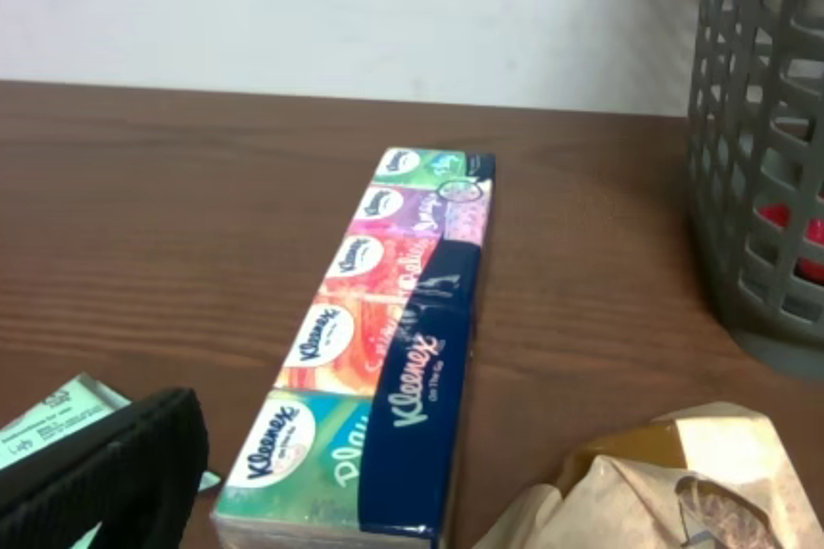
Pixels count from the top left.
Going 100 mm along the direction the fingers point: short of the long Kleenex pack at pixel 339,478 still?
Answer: no
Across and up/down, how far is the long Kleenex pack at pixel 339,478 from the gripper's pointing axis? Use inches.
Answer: left: 2.1 in and down: 4.0 in
